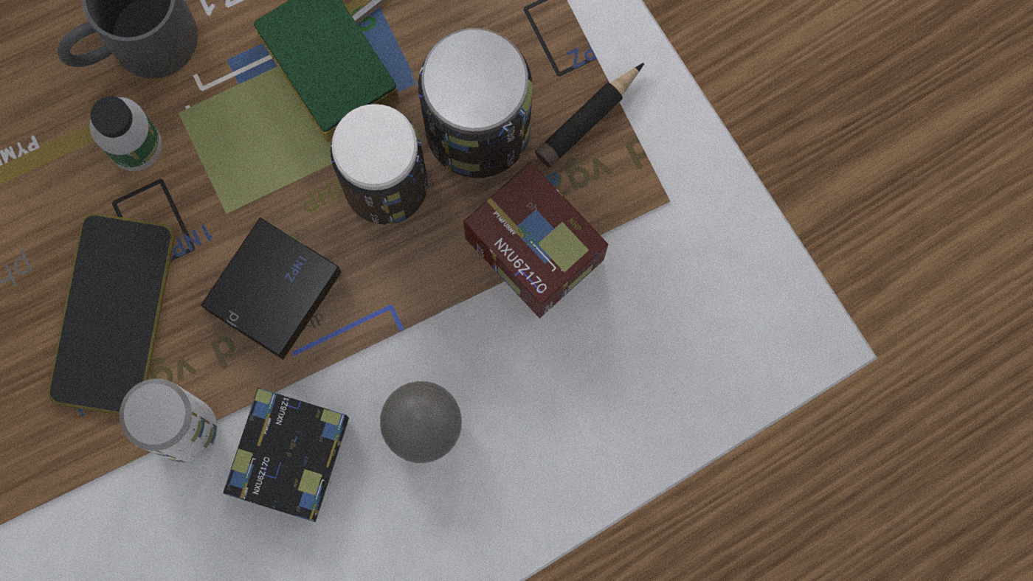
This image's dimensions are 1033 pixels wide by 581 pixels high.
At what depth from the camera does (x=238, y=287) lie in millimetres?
1514

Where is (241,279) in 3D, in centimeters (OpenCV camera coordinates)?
(-21.9, -0.9, 151.5)

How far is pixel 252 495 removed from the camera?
1.488 metres

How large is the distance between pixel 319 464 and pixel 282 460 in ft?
0.096

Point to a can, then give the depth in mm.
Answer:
[167,421], 1391 mm

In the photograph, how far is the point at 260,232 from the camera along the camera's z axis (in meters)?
1.521

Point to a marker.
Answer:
[585, 118]

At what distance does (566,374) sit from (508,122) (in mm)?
231

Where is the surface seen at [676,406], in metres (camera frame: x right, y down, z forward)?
(0.129, 0.094, 1.531)

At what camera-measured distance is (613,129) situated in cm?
156.5

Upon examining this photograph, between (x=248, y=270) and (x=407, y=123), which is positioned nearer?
(x=407, y=123)

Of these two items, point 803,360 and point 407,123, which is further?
point 803,360

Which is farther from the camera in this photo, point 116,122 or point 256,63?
point 256,63

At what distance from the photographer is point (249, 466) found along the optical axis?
58.72 inches

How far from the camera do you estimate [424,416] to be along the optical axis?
146.4 centimetres

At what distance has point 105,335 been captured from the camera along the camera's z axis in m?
1.527

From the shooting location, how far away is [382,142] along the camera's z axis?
1.419m

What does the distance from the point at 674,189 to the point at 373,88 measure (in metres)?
0.259

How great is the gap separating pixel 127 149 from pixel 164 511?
0.949ft
